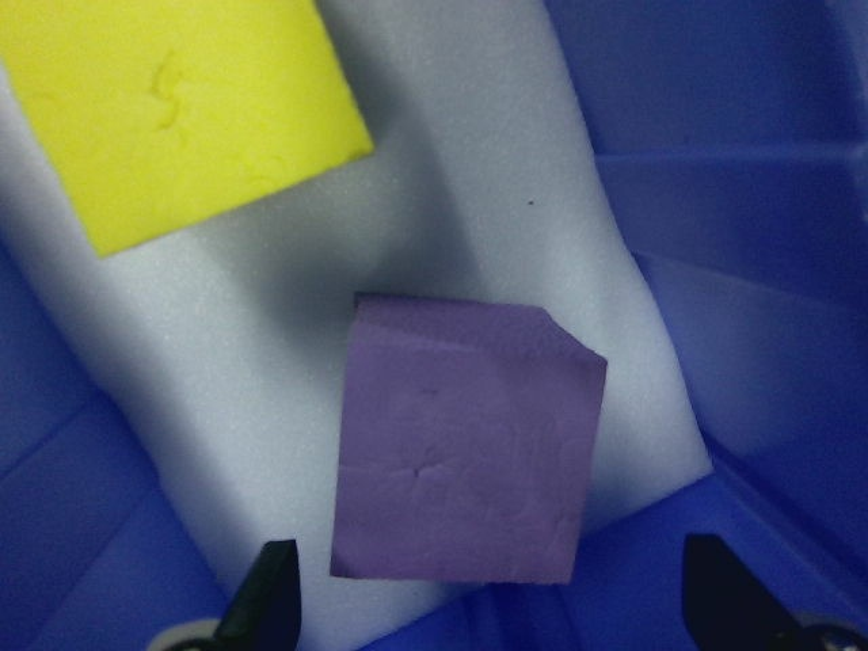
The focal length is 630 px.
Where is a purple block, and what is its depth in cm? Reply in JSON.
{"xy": [461, 442], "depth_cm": 14.5}
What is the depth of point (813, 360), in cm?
13.1
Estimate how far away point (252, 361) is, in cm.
19.9
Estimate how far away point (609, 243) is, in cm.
20.1
